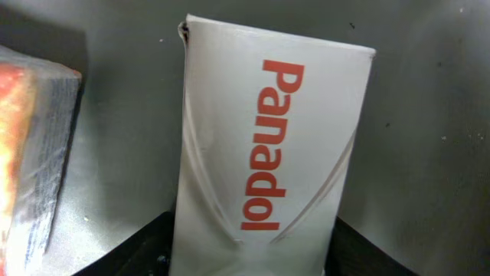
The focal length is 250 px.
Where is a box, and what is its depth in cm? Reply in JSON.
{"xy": [274, 88], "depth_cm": 6.4}
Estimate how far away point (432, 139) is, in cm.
9.7
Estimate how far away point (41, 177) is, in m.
0.070
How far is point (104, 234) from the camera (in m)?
0.090
